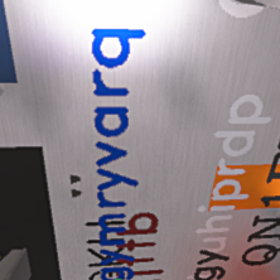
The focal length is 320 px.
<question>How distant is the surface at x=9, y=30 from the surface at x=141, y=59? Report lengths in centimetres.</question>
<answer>5.6 centimetres</answer>
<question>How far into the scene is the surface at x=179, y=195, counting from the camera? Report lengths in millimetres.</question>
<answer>185 millimetres</answer>
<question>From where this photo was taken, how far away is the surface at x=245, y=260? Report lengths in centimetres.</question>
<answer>21.7 centimetres</answer>
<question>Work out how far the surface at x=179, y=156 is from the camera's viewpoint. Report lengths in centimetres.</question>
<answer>17.5 centimetres</answer>
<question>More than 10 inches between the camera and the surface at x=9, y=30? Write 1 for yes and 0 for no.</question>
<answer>0</answer>
